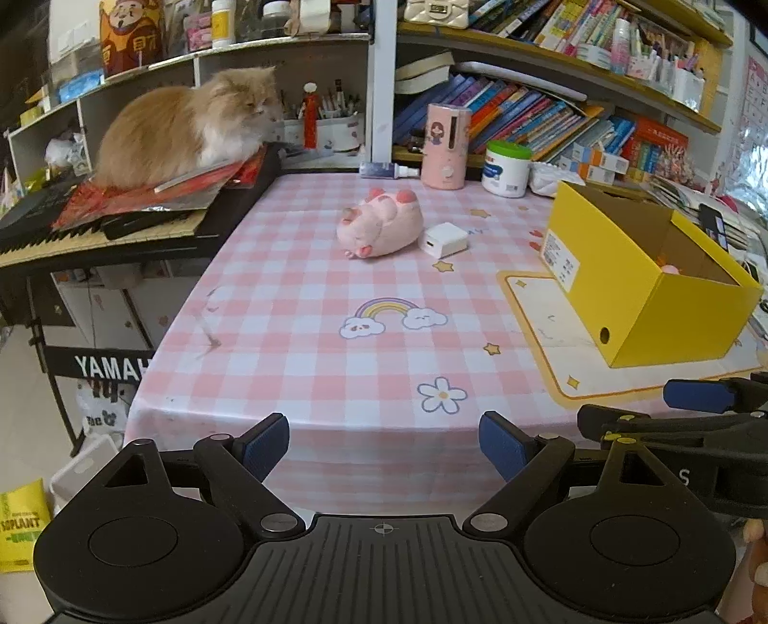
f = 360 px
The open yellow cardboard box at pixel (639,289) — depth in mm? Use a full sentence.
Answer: The depth at the open yellow cardboard box at pixel (639,289) is 264 mm.
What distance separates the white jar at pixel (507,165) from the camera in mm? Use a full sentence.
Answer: The estimated depth of the white jar at pixel (507,165) from the camera is 595 mm.
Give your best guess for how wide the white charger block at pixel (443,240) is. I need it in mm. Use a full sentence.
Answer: The real width of the white charger block at pixel (443,240) is roughly 62 mm.
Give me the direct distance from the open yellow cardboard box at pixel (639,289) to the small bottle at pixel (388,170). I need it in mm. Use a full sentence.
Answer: The 3D distance between the open yellow cardboard box at pixel (639,289) and the small bottle at pixel (388,170) comes to 526 mm.
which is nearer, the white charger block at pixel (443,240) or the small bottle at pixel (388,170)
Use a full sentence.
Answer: Between the small bottle at pixel (388,170) and the white charger block at pixel (443,240), the nearer to the camera turns out to be the white charger block.
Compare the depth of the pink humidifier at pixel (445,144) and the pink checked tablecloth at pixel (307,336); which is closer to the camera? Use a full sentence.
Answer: Weighing the pink humidifier at pixel (445,144) against the pink checked tablecloth at pixel (307,336) for camera distance, the nearer is the pink checked tablecloth.
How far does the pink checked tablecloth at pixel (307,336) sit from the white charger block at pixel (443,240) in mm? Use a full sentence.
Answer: The distance from the white charger block at pixel (443,240) to the pink checked tablecloth at pixel (307,336) is 210 mm.
